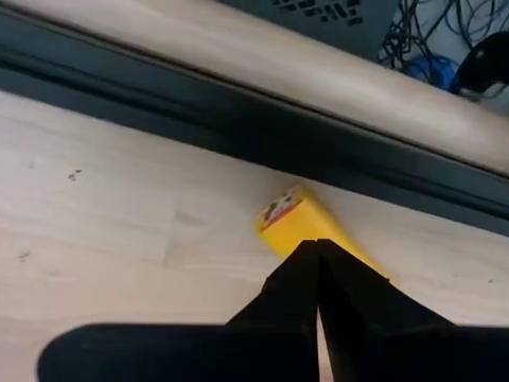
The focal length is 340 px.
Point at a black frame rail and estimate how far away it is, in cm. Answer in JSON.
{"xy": [14, 52], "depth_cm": 9.1}
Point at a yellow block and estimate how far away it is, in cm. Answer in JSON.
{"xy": [295, 221], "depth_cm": 12.0}
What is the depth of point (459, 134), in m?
0.12
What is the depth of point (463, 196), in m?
0.12
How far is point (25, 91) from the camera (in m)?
0.10
